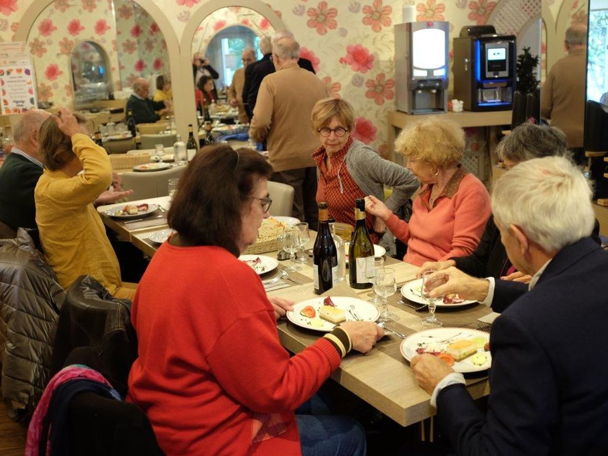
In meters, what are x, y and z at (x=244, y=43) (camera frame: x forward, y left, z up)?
(6.46, 0.57, 1.77)

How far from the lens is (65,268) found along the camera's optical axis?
3.05 metres

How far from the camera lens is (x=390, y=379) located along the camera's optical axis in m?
1.70

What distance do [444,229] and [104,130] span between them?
14.6 ft

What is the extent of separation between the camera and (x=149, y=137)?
20.7ft

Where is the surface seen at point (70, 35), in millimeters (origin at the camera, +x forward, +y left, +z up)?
(6165, 2125, 1750)

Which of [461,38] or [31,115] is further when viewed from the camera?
[461,38]

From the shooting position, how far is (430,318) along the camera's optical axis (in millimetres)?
2026

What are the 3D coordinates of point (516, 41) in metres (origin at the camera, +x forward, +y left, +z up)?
(6.64, -2.11, 1.85)

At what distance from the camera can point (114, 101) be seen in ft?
21.3

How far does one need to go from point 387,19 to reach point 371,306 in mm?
5059

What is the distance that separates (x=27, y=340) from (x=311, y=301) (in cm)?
119

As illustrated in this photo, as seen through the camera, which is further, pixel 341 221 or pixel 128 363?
pixel 341 221

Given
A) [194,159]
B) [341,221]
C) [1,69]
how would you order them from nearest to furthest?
1. [194,159]
2. [341,221]
3. [1,69]

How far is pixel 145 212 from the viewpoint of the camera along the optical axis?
3840mm

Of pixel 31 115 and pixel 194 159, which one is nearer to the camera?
pixel 194 159

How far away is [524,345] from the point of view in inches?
50.9

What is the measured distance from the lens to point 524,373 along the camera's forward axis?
129cm

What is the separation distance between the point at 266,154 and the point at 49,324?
3.09 metres

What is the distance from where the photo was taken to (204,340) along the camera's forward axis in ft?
5.06

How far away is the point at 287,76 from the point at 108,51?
2234 mm

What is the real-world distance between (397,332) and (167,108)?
16.2 feet

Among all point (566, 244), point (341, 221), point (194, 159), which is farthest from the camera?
point (341, 221)
